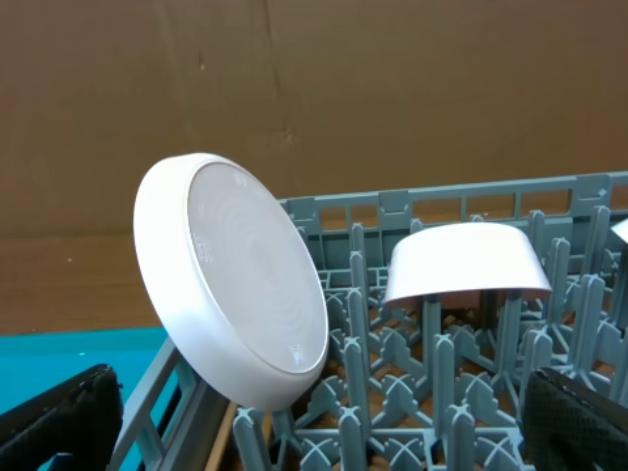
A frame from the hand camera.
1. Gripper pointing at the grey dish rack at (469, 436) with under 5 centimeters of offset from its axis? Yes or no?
No
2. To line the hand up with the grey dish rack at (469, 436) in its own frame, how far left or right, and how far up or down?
Right: 6.8 centimeters, down: 9.5 centimeters
